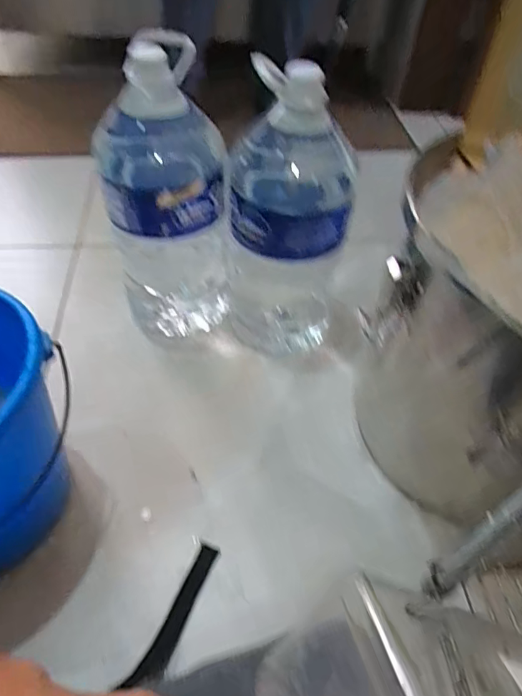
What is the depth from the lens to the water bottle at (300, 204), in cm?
67.4
